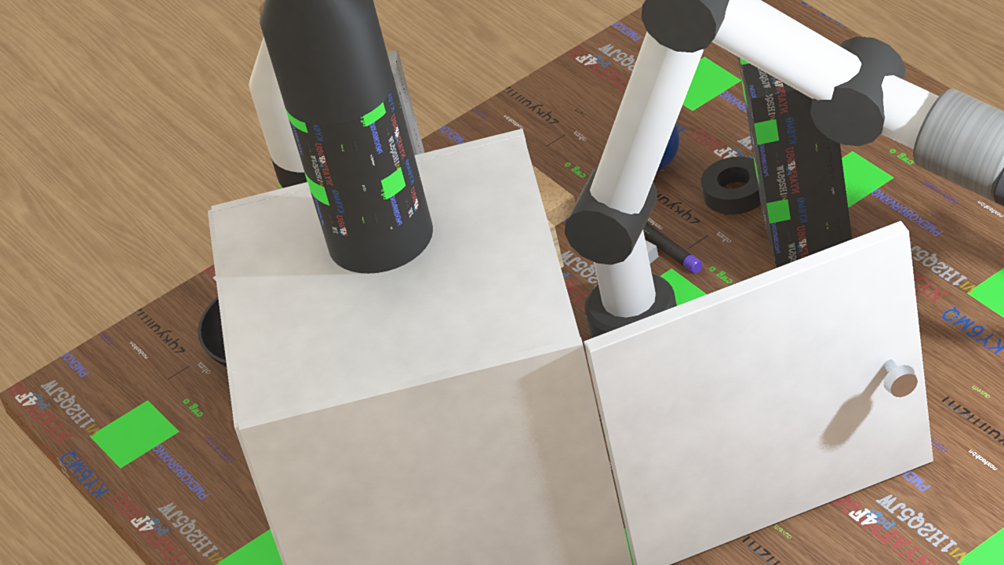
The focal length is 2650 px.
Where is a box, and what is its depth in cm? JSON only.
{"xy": [794, 169], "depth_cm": 237.2}
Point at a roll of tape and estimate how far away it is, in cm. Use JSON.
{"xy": [727, 176], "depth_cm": 254.0}
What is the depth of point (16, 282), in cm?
371.0
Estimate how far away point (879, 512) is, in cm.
220.2
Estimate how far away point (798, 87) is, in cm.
218.5
